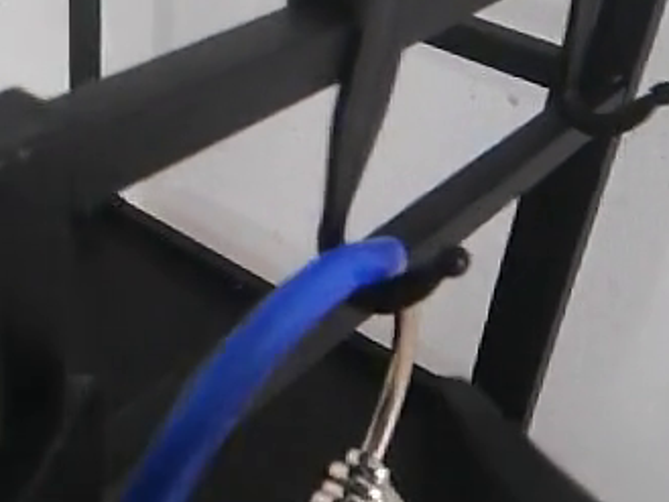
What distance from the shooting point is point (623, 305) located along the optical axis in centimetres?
37.4

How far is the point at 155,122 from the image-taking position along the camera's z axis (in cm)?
11.9

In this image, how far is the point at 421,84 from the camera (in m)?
0.386

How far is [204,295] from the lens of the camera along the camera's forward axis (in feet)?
1.462

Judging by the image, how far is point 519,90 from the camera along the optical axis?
36.6 cm

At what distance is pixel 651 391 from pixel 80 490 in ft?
1.062

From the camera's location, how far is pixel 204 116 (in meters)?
0.126

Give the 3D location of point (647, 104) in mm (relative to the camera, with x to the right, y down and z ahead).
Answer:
(80, -38, 260)

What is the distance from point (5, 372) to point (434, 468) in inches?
1.98

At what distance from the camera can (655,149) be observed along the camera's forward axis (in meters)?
0.340

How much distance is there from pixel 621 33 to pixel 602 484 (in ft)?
0.705

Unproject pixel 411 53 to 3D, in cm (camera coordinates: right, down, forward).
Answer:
(3.0, -7.6, 38.3)

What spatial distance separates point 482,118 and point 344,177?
0.748 feet

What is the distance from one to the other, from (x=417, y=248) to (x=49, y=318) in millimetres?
96

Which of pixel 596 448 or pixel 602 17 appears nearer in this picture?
pixel 602 17

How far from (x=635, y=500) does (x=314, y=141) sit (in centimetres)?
19.2

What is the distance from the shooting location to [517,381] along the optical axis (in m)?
0.330

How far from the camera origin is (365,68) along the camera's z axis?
5.79 inches

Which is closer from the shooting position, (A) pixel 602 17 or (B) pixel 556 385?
(A) pixel 602 17

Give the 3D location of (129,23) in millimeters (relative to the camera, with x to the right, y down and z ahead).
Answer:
(-95, -105, 454)
